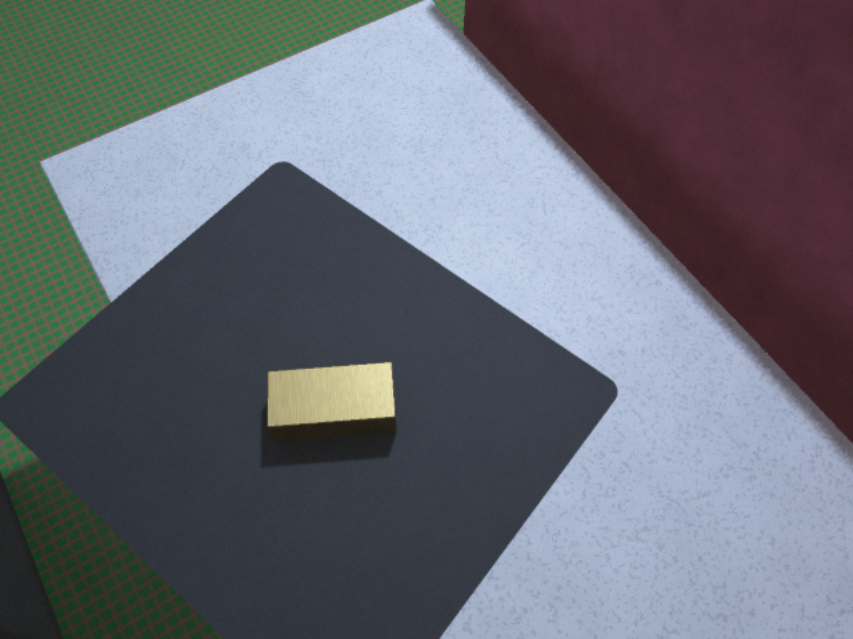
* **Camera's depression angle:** 61°
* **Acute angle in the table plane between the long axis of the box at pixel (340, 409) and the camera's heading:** 84°
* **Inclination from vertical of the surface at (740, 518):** 90°
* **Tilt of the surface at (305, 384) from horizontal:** 0°
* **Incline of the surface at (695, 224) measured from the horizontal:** 90°
